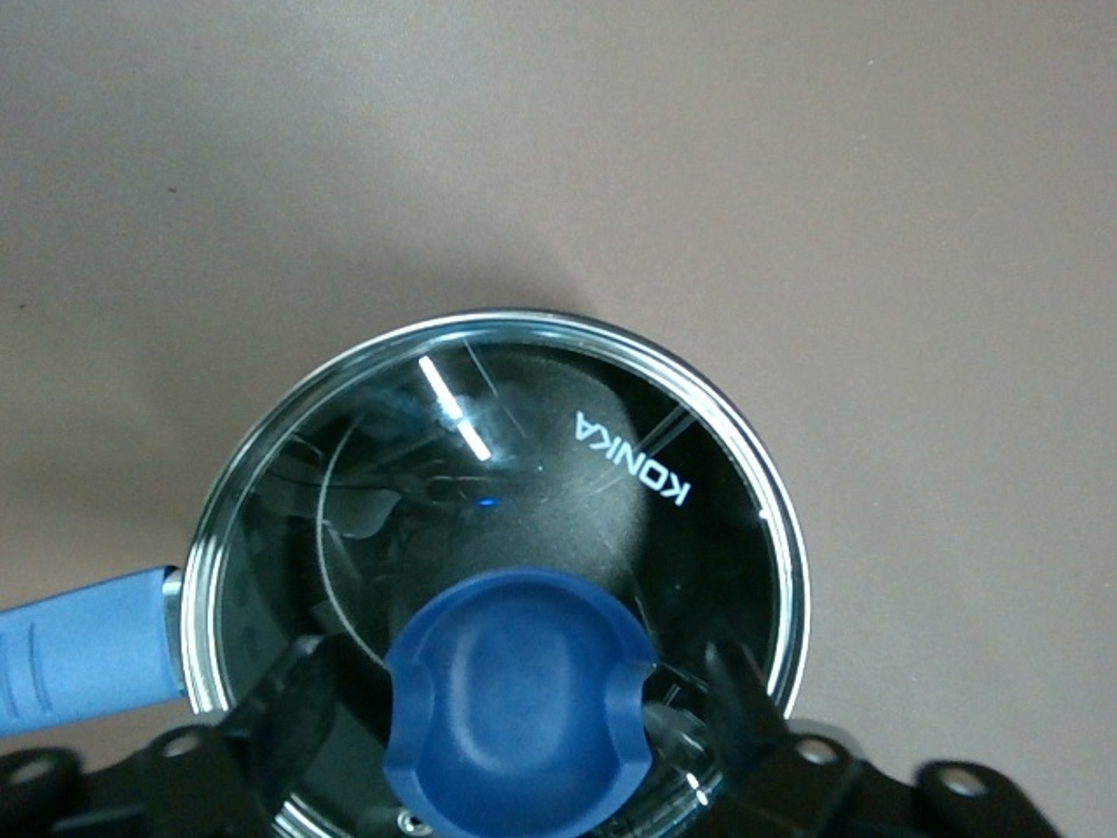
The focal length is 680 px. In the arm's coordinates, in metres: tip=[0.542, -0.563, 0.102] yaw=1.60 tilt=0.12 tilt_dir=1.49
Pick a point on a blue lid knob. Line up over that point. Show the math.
Blue lid knob: at (522, 700)
Going straight down, the gripper lands at: (521, 682)
Gap right in the picture ≈ -0.001 m
Gap up in the picture ≈ 0.007 m, after correcting for the viewing angle (in raw pixels, the point is below the landing spot)
Picture right, in the arm's axes = (cos(yaw), sin(yaw)) = (cos(1.60), sin(1.60)) = (-0.029, 1.000)
Picture up, in the arm's axes = (-sin(yaw), cos(yaw)) = (-1.000, -0.029)
Move = gap right × picture right + gap up × picture up = -0.001 × (-0.029, 1.000) + 0.007 × (-1.000, -0.029) = (-0.007, -0.001) m
Goal = tip + move = (0.542, -0.563) + (-0.007, -0.001) = (0.535, -0.564) m
Distance to move = √((-0.007)² + (-0.001)²) = 0.007 m
Lined up before the move (within 0.02 m)? 0.007 < 0.02, so yes
